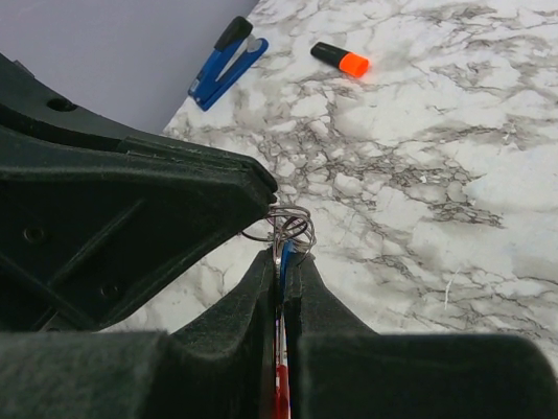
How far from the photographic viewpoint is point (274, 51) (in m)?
0.648

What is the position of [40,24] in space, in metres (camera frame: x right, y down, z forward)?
(-0.329, -0.255, 0.580)

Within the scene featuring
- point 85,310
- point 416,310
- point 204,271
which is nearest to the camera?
point 85,310

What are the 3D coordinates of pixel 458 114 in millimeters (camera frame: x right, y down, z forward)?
(189, -100, 423)

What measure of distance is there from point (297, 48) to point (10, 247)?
0.564 m

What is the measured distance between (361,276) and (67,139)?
31.2 cm

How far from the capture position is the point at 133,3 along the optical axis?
0.651 meters

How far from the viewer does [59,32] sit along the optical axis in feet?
1.959

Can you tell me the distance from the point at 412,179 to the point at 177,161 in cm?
33.9

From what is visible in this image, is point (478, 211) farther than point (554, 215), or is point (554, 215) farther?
point (478, 211)

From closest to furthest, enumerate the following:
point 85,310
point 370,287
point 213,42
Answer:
point 85,310
point 370,287
point 213,42

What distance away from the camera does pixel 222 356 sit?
0.138ft

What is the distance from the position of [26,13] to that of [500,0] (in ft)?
1.992

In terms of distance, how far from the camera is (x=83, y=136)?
13.1cm

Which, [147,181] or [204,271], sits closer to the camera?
[147,181]

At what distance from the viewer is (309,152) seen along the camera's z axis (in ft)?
1.661

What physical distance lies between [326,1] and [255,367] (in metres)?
0.685

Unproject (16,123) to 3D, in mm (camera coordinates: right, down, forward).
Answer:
(-84, -27, 135)

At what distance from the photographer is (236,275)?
0.474 meters

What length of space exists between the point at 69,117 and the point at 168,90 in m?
0.637

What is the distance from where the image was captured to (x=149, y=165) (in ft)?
0.384

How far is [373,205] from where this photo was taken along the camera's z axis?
423mm

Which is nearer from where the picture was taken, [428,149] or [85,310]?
[85,310]
